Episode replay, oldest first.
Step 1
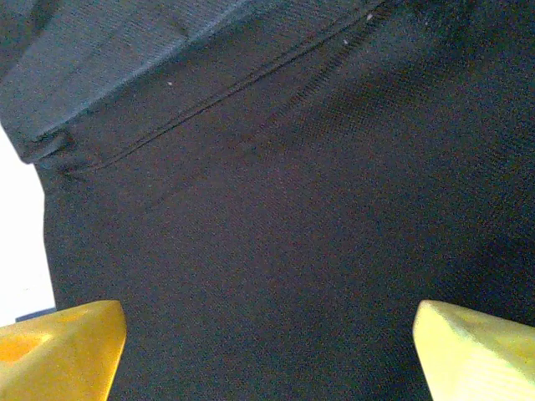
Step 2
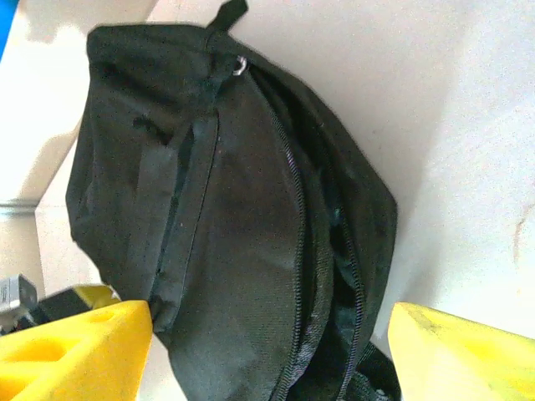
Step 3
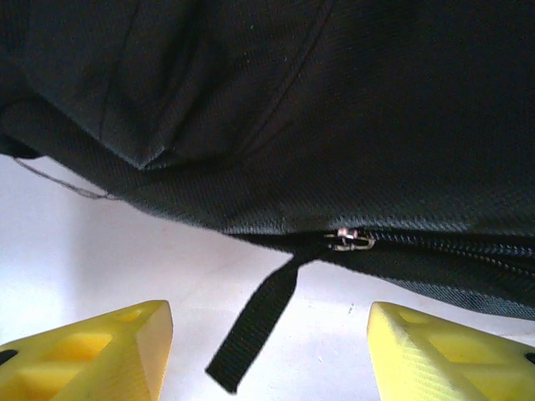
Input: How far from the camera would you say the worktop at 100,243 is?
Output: 25.5 centimeters.
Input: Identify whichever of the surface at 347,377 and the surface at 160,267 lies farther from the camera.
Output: The surface at 160,267.
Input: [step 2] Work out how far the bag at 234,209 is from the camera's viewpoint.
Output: 21.7 centimeters.
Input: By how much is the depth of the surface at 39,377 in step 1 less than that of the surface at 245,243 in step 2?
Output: 13.8 centimeters.
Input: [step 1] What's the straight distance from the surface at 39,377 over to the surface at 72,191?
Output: 17.8 centimeters.
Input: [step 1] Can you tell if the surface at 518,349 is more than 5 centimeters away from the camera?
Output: Yes.
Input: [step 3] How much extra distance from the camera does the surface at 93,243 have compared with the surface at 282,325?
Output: 4.8 centimeters.
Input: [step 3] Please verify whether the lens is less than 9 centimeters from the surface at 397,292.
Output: No.
